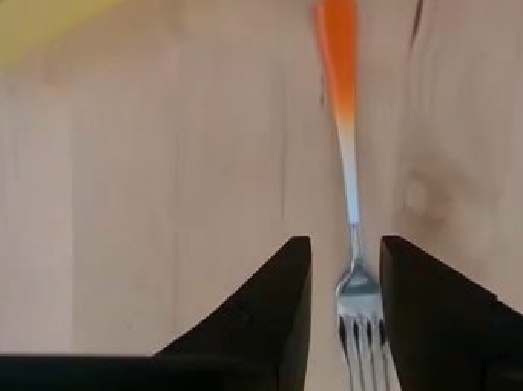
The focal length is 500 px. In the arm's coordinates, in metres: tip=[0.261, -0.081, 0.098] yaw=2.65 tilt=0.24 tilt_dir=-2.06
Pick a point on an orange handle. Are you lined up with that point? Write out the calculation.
Orange handle: at (342, 151)
Where the gripper would land: (321, 186)
Offset right in the image: about 0.010 m
Offset up in the image: about 0.015 m
Image right, in the arm's axes = (cos(yaw), sin(yaw)) = (cos(2.65), sin(2.65)) = (-0.882, 0.472)
Image up, in the arm's axes = (-sin(yaw), cos(yaw)) = (-0.472, -0.882)
Move = offset right * image right + offset up * image up = 0.010 * (-0.882, 0.472) + 0.015 * (-0.472, -0.882) = (-0.016, -0.009) m
Goal = tip + move = (0.261, -0.081) + (-0.016, -0.009) = (0.245, -0.090) m
Length of the move = sqrt((-0.016)^2 + (-0.009)^2) = 0.018 m
Lined up (within 0.02 m)? 0.018 < 0.02, so yes
